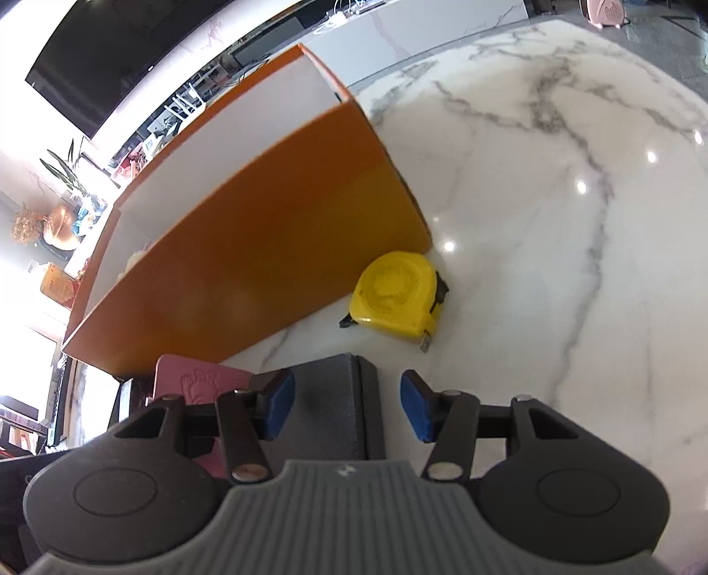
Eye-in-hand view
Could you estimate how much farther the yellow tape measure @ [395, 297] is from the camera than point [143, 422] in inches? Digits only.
4.5
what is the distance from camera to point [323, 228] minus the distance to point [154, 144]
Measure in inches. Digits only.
-53.2
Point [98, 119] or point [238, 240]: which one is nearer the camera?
point [238, 240]
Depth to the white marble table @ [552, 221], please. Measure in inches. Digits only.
7.0
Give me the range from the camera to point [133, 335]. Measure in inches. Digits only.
8.2
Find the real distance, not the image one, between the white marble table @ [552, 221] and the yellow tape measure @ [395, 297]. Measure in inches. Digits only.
4.5
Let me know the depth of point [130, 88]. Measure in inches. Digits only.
47.6
